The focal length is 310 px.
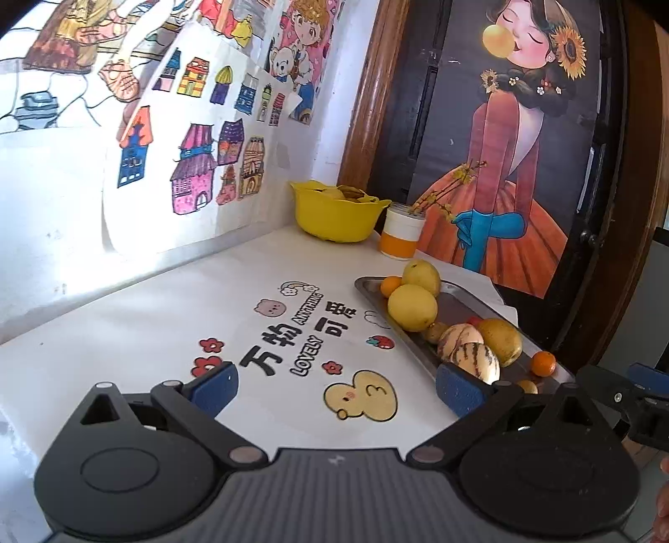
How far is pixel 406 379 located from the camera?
0.275 m

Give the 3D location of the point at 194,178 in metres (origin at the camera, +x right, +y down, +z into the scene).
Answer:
(-0.173, -0.135, 0.330)

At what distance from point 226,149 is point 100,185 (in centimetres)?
19.2

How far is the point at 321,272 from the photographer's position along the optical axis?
1.552 feet

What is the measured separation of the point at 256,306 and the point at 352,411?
165 mm

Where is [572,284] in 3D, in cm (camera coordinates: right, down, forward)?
(86.6, -2.0, 89.7)

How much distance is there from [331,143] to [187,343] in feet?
2.074

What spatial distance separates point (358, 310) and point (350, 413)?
0.176 metres

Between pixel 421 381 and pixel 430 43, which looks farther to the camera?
pixel 430 43

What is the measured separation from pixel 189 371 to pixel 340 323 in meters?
0.178

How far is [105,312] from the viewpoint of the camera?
0.717 feet

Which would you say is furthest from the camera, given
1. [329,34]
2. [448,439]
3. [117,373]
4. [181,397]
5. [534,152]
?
[534,152]

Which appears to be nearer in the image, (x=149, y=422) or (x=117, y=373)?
(x=149, y=422)

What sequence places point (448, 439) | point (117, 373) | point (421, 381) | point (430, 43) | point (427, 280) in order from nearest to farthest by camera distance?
point (448, 439) → point (117, 373) → point (421, 381) → point (427, 280) → point (430, 43)

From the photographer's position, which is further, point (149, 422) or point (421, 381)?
point (421, 381)

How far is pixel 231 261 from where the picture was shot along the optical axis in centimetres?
42.1

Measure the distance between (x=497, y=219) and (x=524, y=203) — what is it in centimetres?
11.5

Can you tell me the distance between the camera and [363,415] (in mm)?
221

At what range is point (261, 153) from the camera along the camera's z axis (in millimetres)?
466

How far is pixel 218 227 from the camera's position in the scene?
405 mm

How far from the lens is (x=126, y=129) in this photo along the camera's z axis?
0.657 ft

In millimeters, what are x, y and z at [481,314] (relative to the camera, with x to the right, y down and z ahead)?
(220, 38, 435)

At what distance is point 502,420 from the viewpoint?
0.070 m
